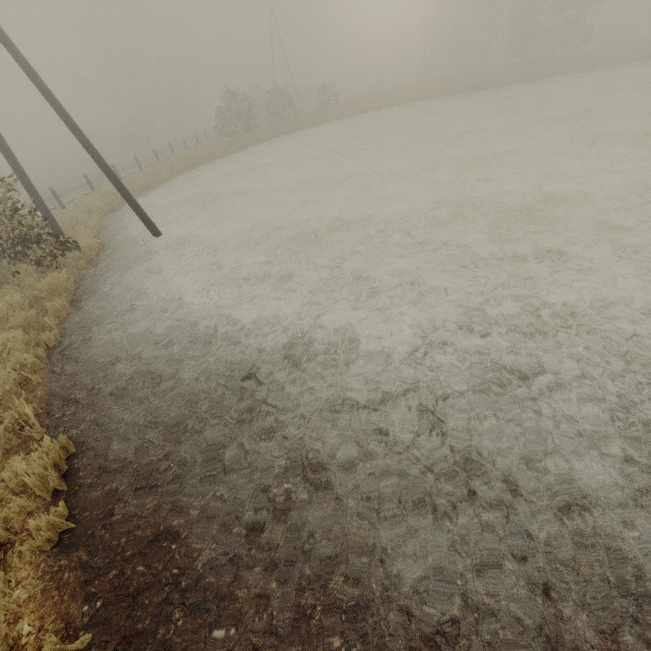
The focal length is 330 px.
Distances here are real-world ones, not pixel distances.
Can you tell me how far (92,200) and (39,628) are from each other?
654 inches

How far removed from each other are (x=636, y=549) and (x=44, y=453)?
585 cm

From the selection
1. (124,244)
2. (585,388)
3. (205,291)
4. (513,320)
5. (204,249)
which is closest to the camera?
(585,388)

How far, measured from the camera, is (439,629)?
2.30 metres

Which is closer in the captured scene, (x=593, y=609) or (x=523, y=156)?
(x=593, y=609)

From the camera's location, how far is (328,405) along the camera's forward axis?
407cm

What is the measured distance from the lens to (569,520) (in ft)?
8.88

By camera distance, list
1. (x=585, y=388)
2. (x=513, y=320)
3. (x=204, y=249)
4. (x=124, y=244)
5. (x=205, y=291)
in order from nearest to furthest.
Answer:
(x=585, y=388), (x=513, y=320), (x=205, y=291), (x=204, y=249), (x=124, y=244)

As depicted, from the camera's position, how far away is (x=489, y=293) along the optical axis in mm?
5516

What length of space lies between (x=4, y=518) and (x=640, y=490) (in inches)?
246

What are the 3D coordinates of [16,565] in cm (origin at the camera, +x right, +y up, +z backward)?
(-294, -228, -310)

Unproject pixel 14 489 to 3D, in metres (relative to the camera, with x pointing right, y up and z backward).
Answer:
(-3.55, -1.87, -3.71)

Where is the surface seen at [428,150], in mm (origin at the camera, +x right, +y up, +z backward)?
(4758, 8086, -15000)

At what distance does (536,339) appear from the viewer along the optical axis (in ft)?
14.7

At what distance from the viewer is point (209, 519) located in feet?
10.4

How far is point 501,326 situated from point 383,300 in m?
1.92

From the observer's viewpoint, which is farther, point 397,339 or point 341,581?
point 397,339

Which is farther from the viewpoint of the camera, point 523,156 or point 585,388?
point 523,156

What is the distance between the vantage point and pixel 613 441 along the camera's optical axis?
125 inches

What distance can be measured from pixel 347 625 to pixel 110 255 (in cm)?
1109
